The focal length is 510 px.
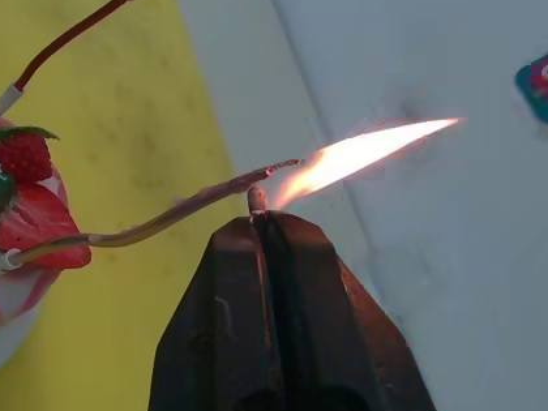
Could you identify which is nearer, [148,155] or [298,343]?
[298,343]

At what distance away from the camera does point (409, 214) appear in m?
0.631

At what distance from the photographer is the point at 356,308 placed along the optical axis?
0.237 ft

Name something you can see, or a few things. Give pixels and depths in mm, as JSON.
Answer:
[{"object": "short match", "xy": [255, 198], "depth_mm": 110}]

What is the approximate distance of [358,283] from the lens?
0.253 ft

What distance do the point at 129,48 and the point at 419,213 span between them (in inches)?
15.56

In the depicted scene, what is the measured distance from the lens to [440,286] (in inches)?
24.09

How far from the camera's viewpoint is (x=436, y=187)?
618 mm

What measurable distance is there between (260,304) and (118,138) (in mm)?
288

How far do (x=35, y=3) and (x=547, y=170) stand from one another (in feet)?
1.697

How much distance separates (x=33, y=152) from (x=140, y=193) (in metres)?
0.167

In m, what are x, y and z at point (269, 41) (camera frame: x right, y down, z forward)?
(-0.007, -0.215, 0.661)

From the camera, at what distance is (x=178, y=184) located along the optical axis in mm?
367

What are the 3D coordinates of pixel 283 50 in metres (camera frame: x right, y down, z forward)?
(0.012, -0.211, 0.688)

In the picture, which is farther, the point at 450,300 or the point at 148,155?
the point at 450,300

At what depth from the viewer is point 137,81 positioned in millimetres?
374

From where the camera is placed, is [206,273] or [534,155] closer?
[206,273]

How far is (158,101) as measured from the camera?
38.6cm
